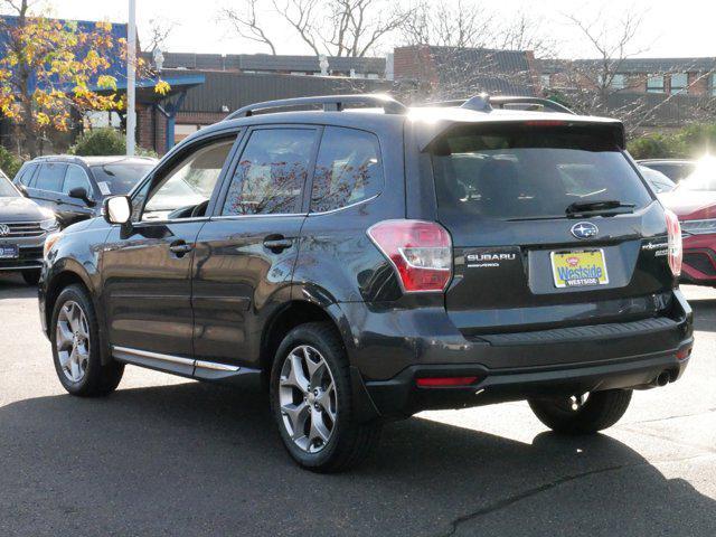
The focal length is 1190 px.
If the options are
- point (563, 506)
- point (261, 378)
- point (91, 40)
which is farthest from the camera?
point (91, 40)

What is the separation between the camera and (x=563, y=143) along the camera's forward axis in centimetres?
565

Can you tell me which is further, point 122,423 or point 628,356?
point 122,423

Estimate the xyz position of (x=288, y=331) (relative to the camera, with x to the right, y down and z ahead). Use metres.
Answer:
(-0.35, 0.31, 5.90)

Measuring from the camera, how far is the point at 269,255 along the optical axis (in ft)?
19.1

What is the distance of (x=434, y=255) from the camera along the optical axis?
16.7 feet

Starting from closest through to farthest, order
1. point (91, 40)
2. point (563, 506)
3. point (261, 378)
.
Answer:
point (563, 506) < point (261, 378) < point (91, 40)

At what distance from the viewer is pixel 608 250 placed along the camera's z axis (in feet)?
17.9

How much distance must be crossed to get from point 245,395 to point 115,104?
68.5ft

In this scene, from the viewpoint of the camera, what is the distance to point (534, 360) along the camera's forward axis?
16.9 ft

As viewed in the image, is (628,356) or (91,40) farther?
(91,40)

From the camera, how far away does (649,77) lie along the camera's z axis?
33562 mm

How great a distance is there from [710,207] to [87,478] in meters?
8.40

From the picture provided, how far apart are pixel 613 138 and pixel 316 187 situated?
149cm

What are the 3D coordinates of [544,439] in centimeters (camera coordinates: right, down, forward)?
(100, 92, 639)

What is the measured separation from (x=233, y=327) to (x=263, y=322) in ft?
1.00

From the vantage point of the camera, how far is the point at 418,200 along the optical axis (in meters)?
5.16

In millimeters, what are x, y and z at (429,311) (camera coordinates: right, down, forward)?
(304, 184, 5078)

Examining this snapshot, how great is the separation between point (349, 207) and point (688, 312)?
1735 millimetres

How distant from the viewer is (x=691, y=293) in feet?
47.2

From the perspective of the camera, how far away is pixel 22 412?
23.5 feet

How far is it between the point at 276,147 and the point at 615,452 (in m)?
2.33
